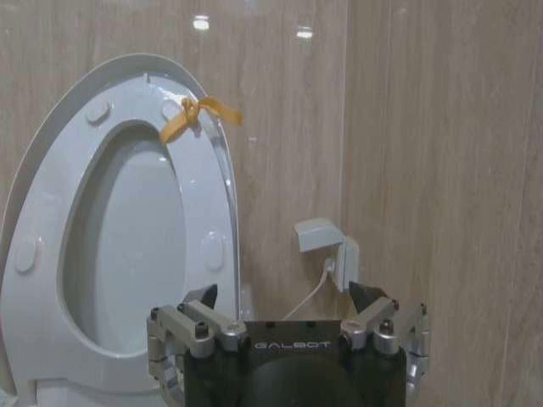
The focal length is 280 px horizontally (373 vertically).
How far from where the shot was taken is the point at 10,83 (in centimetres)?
70.8

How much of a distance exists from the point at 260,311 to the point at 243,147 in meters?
0.359

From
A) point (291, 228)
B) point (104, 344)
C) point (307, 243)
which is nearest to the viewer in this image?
point (104, 344)

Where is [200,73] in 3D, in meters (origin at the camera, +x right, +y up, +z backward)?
(-0.199, 0.271, -0.743)

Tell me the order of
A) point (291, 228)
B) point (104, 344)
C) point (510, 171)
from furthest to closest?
point (291, 228), point (104, 344), point (510, 171)

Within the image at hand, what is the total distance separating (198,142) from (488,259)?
0.429 metres

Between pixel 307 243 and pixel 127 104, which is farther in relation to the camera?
pixel 307 243

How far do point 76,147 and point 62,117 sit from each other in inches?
1.79

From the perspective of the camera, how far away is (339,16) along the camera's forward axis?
77.0 centimetres

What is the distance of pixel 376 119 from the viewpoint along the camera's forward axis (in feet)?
1.984

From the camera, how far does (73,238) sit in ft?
1.442

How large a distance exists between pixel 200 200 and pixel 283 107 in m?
0.408

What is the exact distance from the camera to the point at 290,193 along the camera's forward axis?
78.5cm

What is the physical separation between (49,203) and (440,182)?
605 millimetres

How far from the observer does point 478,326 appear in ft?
1.100

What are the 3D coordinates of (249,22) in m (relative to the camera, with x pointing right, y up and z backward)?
(-0.068, 0.378, -0.748)

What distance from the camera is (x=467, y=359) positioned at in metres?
0.351

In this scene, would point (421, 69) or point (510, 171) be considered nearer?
point (510, 171)

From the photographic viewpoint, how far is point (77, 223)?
44.3cm

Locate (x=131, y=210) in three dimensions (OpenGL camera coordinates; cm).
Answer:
(-25.3, -0.6, -48.7)

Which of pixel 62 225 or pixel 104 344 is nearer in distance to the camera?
pixel 62 225

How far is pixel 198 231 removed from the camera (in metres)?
0.435

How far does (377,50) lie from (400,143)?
19.8 centimetres
